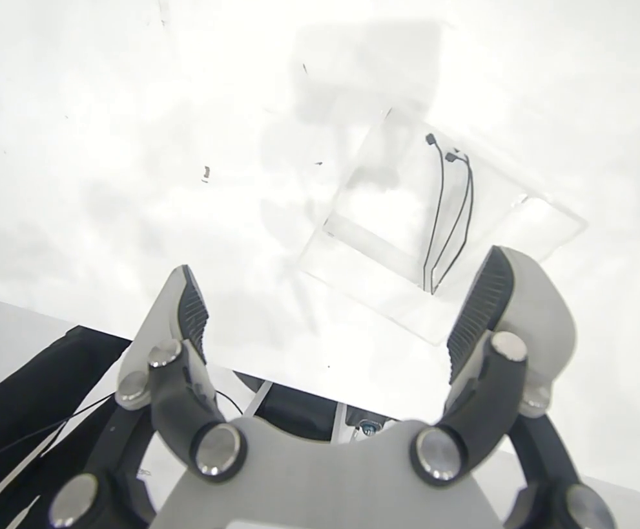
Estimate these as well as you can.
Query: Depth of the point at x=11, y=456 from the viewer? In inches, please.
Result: 22.6
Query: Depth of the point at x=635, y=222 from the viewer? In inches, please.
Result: 5.5
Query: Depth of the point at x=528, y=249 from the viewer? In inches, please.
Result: 6.3
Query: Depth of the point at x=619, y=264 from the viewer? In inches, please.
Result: 6.0
